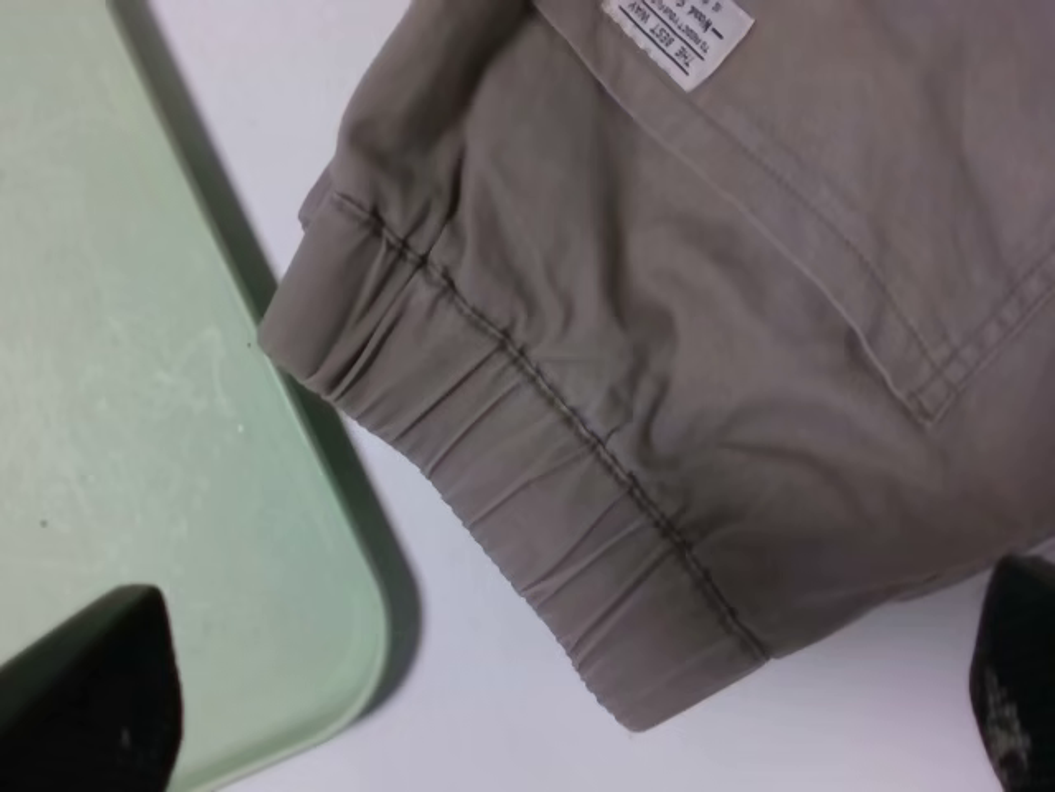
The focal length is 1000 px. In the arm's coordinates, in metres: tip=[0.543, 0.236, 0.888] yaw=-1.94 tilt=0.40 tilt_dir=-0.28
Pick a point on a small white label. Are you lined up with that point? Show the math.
Small white label: pixel (686, 33)
Spot straight below the gripper: (566, 516)
Gap right in the image ≈ 0.030 m
Gap up in the image ≈ 0.122 m
Image right, in the arm's axes = (cos(yaw), sin(yaw)) = (cos(-1.94), sin(-1.94)) = (-0.361, -0.933)
Image up, in the arm's axes = (-sin(yaw), cos(yaw)) = (0.933, -0.361)
Move = gap right × image right + gap up × image up = 0.030 × (-0.361, -0.933) + 0.122 × (0.933, -0.361) = (0.103, -0.072) m
Target = tip + move = (0.543, 0.236) + (0.103, -0.072) = (0.646, 0.164) m
Length of the move = √(0.103² + (-0.072)²) = 0.126 m
Lined up (within 0.02 m)? 0.126 ≥ 0.02, so no
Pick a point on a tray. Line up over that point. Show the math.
Tray: pixel (162, 461)
Spot straight below the gripper: (566, 516)
Gap right in the image ≈ -0.115 m
Gap up in the image ≈ 0.012 m
Image right, in the arm's axes = (cos(yaw), sin(yaw)) = (cos(-1.94), sin(-1.94)) = (-0.361, -0.933)
Image up, in the arm's axes = (-sin(yaw), cos(yaw)) = (0.933, -0.361)
Move = gap right × image right + gap up × image up = -0.115 × (-0.361, -0.933) + 0.012 × (0.933, -0.361) = (0.053, 0.103) m
Target = tip + move = (0.543, 0.236) + (0.053, 0.103) = (0.596, 0.339) m
Length of the move = √(0.053² + 0.103²) = 0.116 m
Lined up already (within 0.02 m)? 0.116 ≥ 0.02, so no
